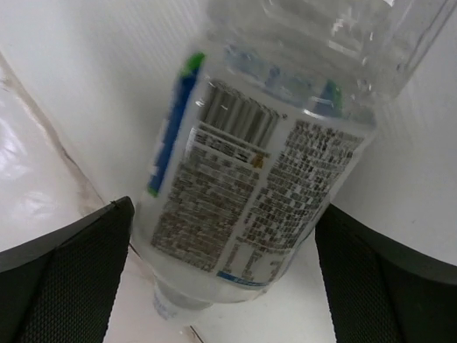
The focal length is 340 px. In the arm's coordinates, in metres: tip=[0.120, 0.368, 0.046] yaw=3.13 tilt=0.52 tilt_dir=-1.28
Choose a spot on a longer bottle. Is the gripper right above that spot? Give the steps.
Longer bottle: at (317, 36)
Spot straight below the gripper: (235, 179)
Offset right in the image ≈ 0.034 m
Offset up in the image ≈ 0.069 m
Image right, in the arm's axes = (cos(yaw), sin(yaw)) = (cos(3.13), sin(3.13)) = (-1.000, 0.012)
Image up, in the arm's axes = (-sin(yaw), cos(yaw)) = (-0.012, -1.000)
Move = offset right × image right + offset up × image up = 0.034 × (-1.000, 0.012) + 0.069 × (-0.012, -1.000) = (-0.035, -0.069) m
New position = tip + move = (0.120, 0.368) + (-0.035, -0.069) = (0.085, 0.299) m
Distance to move = √((-0.035)² + (-0.069)²) = 0.077 m
Lined up (within 0.02 m)? 0.077 ≥ 0.02, so no
